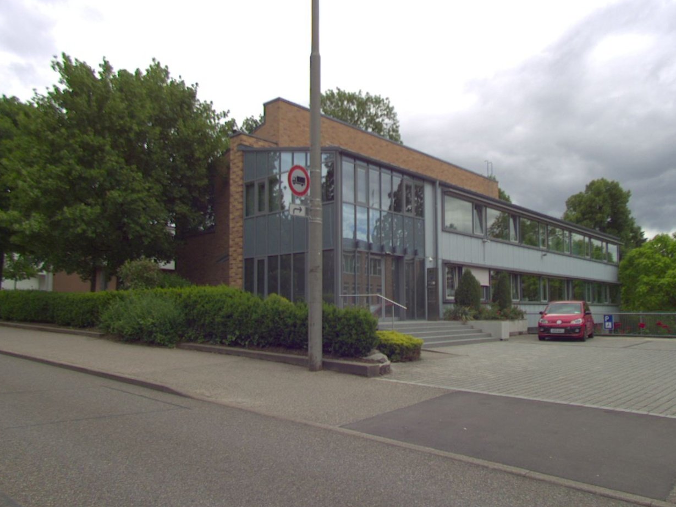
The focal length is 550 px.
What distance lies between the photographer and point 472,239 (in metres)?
24.8

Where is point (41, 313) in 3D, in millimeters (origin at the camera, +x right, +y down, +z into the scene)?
(-11383, 2236, 21236)

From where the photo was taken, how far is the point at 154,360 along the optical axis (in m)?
11.2

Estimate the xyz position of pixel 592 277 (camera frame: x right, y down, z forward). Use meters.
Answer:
(17.26, 1.59, 36.90)

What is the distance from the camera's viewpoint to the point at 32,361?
11.6m

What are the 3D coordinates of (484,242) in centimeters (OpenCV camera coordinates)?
(692, -48, 2569)

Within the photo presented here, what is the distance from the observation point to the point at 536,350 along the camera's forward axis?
613 inches

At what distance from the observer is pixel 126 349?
13155 millimetres

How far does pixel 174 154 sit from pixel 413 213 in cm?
1207

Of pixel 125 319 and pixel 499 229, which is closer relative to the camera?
pixel 125 319

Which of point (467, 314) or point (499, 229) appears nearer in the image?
point (467, 314)

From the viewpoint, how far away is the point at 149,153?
22206 millimetres

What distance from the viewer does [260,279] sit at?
824 inches

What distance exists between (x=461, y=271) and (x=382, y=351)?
41.0 feet

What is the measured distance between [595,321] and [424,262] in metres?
7.93

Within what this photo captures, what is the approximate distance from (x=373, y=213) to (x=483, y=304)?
20.7ft

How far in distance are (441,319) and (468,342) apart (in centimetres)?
265

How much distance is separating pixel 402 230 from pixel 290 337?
396 inches

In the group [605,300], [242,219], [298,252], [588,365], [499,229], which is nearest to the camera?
[588,365]

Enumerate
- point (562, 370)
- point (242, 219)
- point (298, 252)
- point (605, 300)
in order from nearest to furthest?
point (562, 370)
point (298, 252)
point (242, 219)
point (605, 300)

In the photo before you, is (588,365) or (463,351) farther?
(463,351)

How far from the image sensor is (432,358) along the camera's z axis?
12.8 meters

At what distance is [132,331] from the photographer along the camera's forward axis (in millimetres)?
15352
